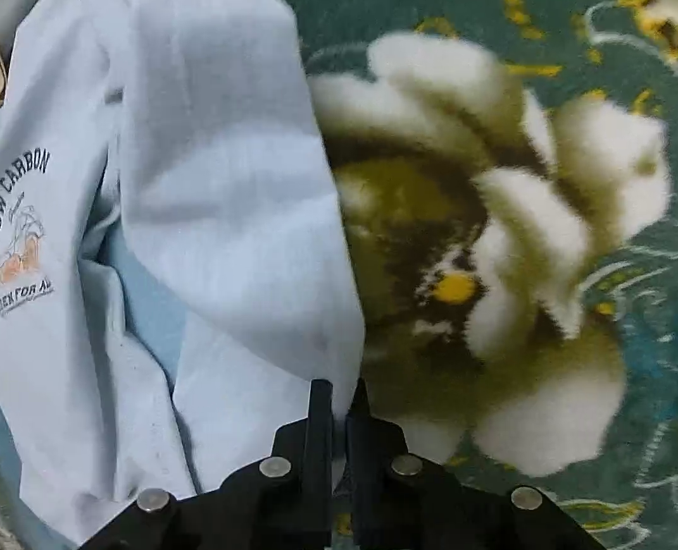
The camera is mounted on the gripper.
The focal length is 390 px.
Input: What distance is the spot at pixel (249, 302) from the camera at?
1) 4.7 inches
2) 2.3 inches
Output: 1
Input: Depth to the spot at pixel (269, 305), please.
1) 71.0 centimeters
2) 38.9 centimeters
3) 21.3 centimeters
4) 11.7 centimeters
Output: 4
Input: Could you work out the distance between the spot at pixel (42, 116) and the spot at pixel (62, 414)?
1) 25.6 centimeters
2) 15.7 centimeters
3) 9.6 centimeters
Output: 2
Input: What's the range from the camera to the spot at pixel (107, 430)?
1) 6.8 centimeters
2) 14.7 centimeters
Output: 2
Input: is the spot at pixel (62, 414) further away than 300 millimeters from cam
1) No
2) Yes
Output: 1
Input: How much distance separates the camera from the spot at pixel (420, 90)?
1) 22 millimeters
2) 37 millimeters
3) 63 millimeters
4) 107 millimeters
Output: 4
